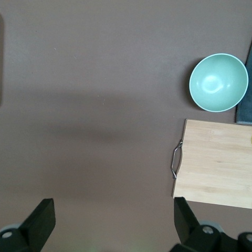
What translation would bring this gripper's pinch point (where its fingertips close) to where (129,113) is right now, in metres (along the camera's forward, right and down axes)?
(0.386, 0.018, -0.094)

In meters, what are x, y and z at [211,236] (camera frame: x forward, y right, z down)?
(0.098, 0.042, 0.054)

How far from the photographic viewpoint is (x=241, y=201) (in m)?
0.568

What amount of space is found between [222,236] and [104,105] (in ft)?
1.548

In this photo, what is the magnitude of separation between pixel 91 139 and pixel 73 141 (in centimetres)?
5.2

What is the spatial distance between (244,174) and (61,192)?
1.750 ft

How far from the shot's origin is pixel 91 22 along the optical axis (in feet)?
1.657

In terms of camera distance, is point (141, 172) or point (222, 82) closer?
point (222, 82)

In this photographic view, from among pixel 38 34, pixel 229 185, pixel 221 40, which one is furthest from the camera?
pixel 229 185

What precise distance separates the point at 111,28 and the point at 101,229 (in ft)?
1.919

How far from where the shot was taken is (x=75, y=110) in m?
0.558

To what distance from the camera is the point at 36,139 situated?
587 millimetres

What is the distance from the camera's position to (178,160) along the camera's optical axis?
0.563m

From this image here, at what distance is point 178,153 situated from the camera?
1.836 feet

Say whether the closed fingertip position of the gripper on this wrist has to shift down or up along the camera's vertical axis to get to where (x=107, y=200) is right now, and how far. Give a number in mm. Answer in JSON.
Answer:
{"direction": "down", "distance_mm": 166}

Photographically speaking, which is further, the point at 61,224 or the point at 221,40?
the point at 61,224

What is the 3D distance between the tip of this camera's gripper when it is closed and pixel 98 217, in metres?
0.524

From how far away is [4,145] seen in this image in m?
0.599

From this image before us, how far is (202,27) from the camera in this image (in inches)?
19.19

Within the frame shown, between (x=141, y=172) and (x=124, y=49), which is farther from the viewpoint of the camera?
(x=141, y=172)

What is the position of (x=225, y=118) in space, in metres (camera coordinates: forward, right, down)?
(0.532, 0.265, -0.020)

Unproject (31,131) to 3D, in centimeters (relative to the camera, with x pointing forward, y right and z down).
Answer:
(58.3, -27.2, 1.6)

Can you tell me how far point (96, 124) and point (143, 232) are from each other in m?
0.371

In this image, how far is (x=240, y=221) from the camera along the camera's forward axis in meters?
0.589

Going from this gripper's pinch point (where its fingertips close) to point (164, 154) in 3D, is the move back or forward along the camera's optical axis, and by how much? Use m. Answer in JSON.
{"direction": "forward", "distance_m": 0.403}

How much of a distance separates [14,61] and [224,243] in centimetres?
60.9

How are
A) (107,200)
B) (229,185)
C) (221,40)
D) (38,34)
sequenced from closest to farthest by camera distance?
(221,40) < (38,34) < (229,185) < (107,200)
